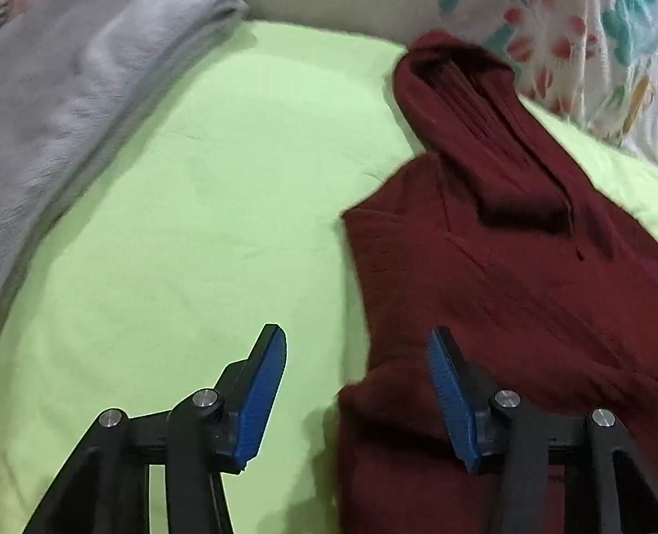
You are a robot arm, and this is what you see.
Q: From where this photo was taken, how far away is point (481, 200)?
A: 243 mm
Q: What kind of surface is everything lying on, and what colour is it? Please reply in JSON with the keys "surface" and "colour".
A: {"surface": "fabric sheet", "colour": "light green"}
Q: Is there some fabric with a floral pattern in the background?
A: Yes, at the top right
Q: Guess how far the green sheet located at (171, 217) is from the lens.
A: 209 mm
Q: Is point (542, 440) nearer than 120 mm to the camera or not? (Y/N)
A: Y
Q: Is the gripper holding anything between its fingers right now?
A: No, nothing between them
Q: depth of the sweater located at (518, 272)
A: 232 mm
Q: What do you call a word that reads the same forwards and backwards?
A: A palindrome
